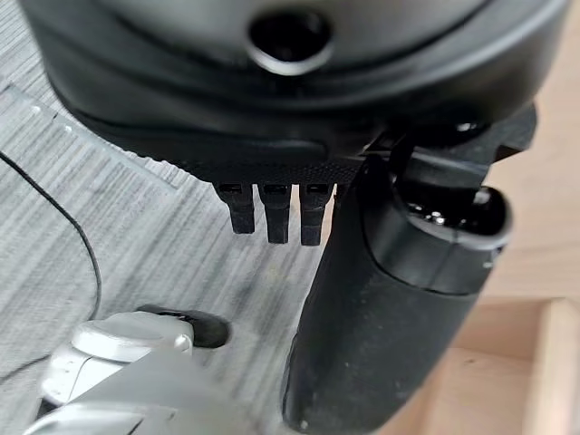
240 mm: is the surface at 118,272 farther than that from the camera? Return a boolean. true
How long would a straight line from the surface at 54,178 to the surface at 118,272 be? Approximately 193 mm.
I'd like the distance from the camera to the surface at 169,130. 56 mm from the camera.
Camera distance of the surface at 290,421? I'd estimate 86 mm.
Which of the two, the surface at 17,315 or the surface at 362,421, is further from the camera? The surface at 17,315 sits farther back.
The surface at 439,304 and the surface at 54,178: which of them is farther from the lens? The surface at 54,178, it's more distant.
